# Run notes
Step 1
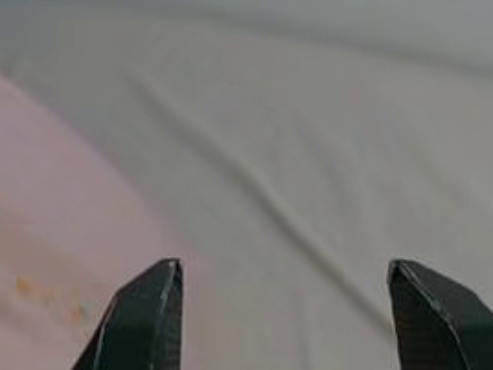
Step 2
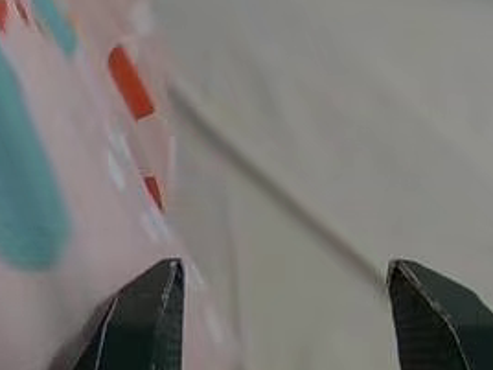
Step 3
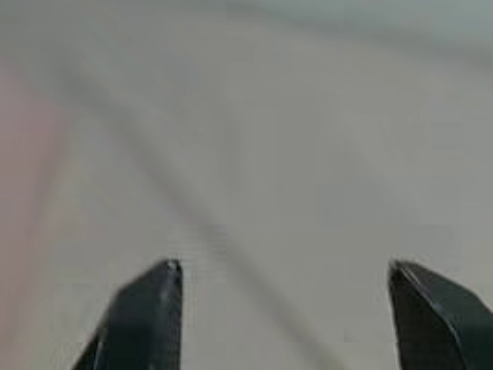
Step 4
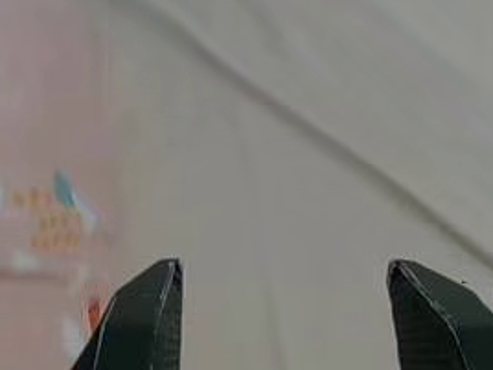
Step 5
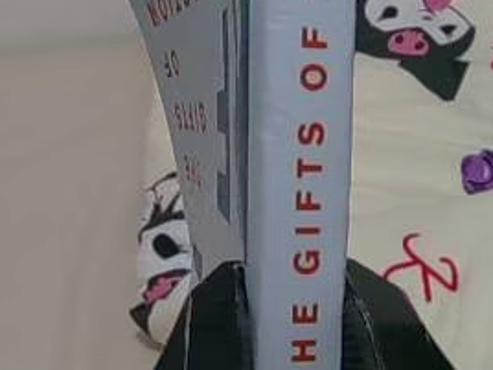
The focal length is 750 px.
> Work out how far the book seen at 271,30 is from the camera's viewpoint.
about 0.083 metres
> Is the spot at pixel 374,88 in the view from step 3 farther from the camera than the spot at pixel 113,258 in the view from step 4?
yes
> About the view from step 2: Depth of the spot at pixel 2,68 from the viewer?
about 0.101 metres
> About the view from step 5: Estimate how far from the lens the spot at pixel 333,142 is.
about 0.085 metres
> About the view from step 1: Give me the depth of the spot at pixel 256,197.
about 0.665 metres
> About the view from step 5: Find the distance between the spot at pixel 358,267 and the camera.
about 0.094 metres
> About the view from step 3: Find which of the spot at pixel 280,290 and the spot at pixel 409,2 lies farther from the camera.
the spot at pixel 409,2
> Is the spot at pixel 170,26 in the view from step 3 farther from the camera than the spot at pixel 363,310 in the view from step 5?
yes
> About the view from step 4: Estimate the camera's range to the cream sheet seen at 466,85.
about 0.673 metres
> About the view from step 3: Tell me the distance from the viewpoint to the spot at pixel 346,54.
about 0.872 metres
